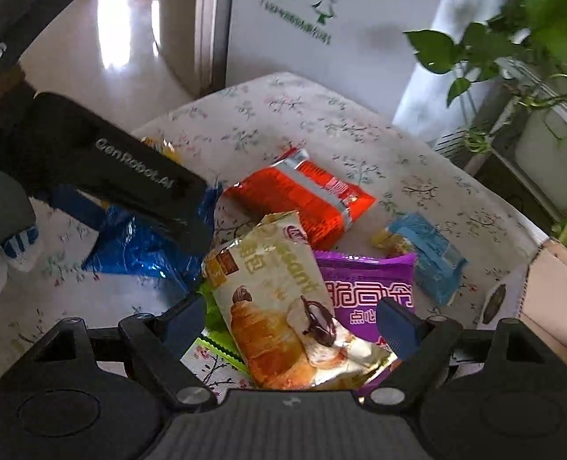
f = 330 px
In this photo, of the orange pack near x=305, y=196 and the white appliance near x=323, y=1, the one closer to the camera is the orange pack.
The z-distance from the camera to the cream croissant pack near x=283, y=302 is 16.4cm.
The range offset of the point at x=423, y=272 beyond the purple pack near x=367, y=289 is 3.7cm.
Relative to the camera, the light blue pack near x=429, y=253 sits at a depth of 25.1cm.
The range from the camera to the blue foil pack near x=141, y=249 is 19.3cm.
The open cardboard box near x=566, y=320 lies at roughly 20.1cm from the camera.
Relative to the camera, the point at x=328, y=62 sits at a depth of 44.4cm.
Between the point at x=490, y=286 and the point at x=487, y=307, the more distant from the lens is the point at x=490, y=286.
